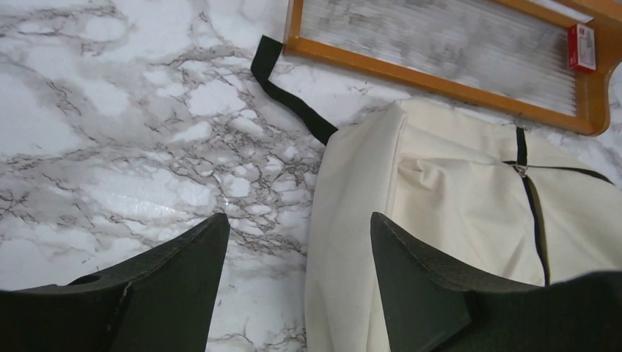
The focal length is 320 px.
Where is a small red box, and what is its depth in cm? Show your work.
Location: (582, 48)
Edges: (580, 24), (582, 71)
Apparent span = sqrt((582 - 580)^2 + (71 - 24)^2) = 47 px
True span ≈ 7.5 cm
Depth = focal length * true span / apparent span = 320 * 7.5 / 47 = 51.1 cm
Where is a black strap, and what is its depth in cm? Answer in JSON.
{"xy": [290, 100], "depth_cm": 35.8}
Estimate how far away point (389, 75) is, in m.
0.383
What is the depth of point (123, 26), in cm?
32.2
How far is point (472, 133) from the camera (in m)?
0.382
